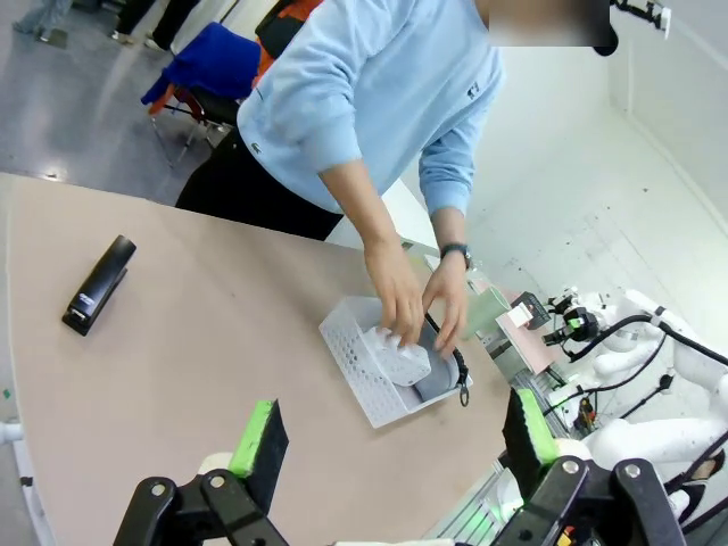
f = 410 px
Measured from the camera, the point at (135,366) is 38 cm away.
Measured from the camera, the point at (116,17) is 286 cm away.
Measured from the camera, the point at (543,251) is 322 cm away.
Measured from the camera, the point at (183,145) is 239 cm away.
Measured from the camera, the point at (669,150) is 255 cm away.
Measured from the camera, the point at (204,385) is 44 cm away.
